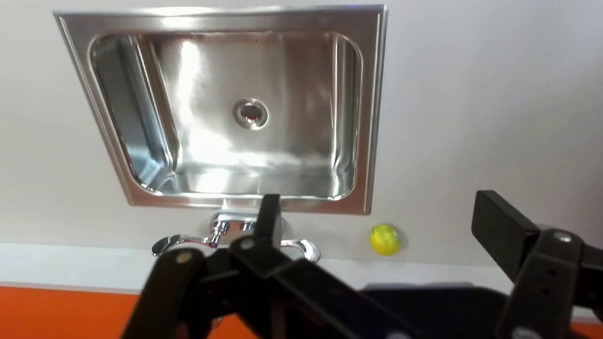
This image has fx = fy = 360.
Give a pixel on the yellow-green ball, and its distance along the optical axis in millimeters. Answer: [385, 240], 656 millimeters
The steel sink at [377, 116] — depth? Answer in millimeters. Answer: 567 millimeters
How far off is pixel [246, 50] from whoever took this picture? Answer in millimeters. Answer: 615 millimeters
